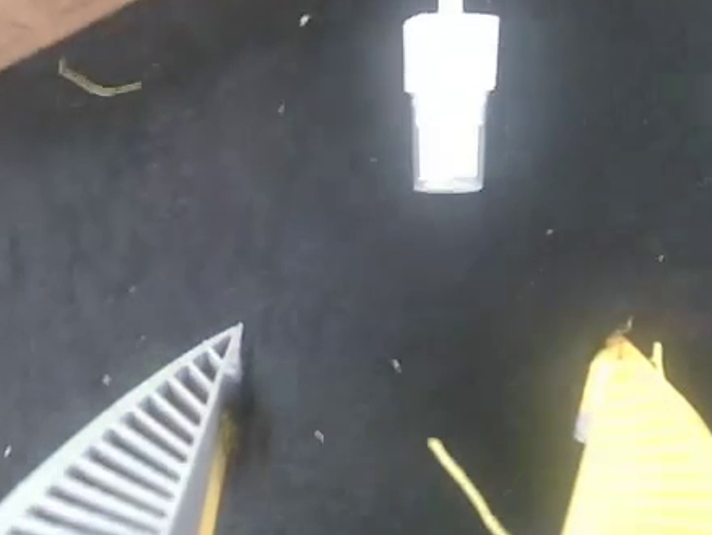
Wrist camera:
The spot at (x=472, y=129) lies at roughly 18 centimeters from the camera.
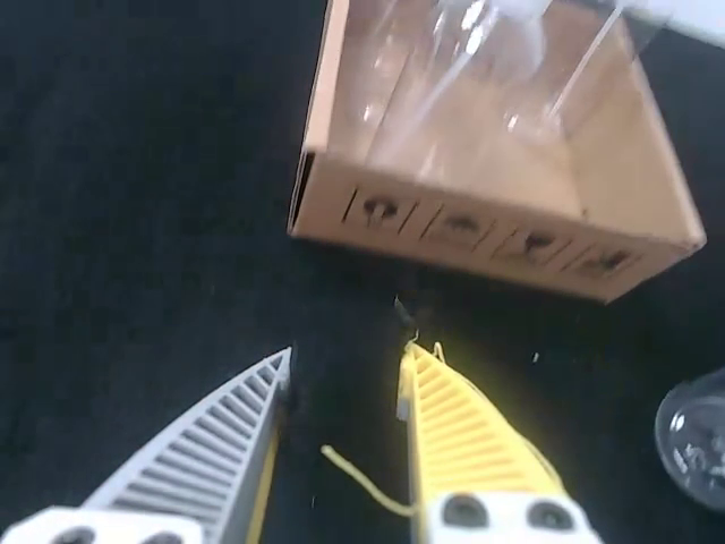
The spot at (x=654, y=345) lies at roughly 22 centimeters from the camera.
